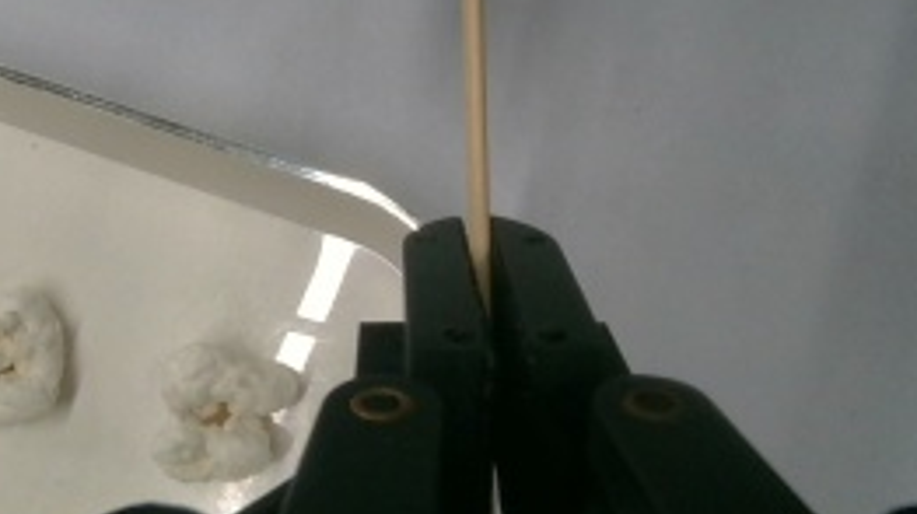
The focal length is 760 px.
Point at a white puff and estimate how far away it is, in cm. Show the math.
Pixel: (15, 333)
Edges: (14, 295), (14, 421)
Apparent span = 421 - 295 = 126 px
Actual span ≈ 2.4 cm
Depth = focal length · actual span / apparent span = 760 · 2.4 / 126 = 14.5 cm
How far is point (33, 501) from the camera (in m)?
0.146
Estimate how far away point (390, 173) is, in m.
0.150
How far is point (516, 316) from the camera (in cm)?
8.2
